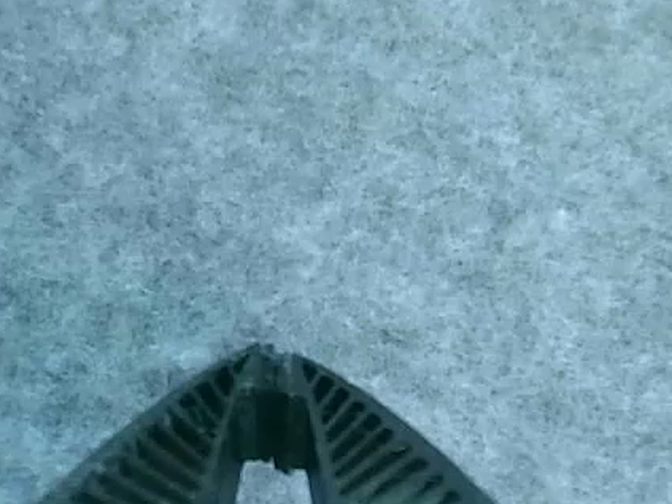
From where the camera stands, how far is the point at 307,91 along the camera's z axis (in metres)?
0.15

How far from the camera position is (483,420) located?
13.9cm

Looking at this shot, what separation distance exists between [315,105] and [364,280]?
37 millimetres

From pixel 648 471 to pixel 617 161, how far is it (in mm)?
61

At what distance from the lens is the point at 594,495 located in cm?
13.8

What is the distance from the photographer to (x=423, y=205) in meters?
0.14

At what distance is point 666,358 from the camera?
5.57 inches

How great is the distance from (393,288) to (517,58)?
0.06 metres

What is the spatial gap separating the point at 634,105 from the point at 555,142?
0.02 meters

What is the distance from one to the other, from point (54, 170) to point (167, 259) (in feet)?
0.10

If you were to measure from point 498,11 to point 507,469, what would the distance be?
9.3 centimetres

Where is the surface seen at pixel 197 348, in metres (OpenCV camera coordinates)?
(-0.027, 0.019, 0.139)

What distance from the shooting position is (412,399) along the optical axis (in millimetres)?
139

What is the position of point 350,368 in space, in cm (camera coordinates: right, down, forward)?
(0.3, 2.2, 13.9)

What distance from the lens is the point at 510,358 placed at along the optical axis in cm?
14.0

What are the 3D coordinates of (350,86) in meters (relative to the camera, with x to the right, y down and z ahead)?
(0.003, -0.034, 0.147)

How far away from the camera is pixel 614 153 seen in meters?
0.15

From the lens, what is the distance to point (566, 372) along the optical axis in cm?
14.1
